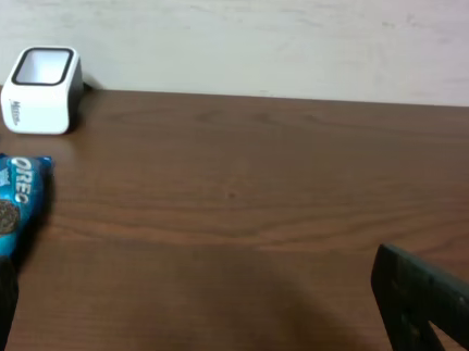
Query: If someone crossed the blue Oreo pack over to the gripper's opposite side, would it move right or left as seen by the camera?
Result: Right.
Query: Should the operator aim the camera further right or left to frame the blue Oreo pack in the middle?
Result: Left.
